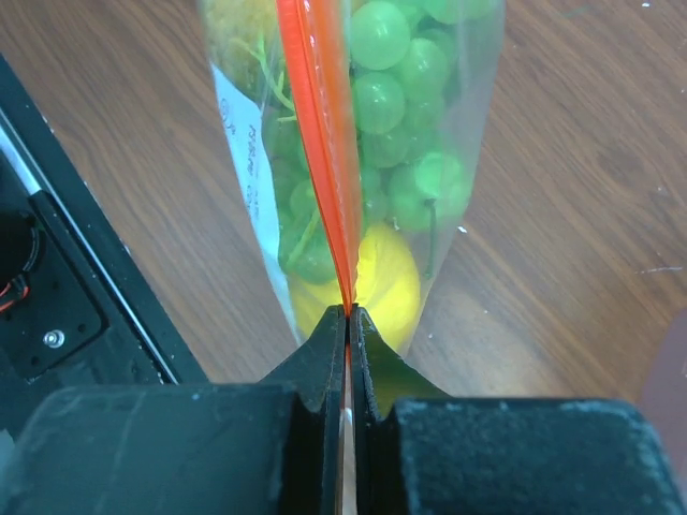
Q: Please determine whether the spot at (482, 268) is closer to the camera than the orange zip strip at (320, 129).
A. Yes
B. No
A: B
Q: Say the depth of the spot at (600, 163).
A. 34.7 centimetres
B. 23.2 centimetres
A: A
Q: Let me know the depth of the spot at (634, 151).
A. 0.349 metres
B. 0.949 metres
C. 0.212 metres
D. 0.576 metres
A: A
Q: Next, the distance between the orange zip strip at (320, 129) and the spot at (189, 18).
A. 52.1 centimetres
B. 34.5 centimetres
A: B
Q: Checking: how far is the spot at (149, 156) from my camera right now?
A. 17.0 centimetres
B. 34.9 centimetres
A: B
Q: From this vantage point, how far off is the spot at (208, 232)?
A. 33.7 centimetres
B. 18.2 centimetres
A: A
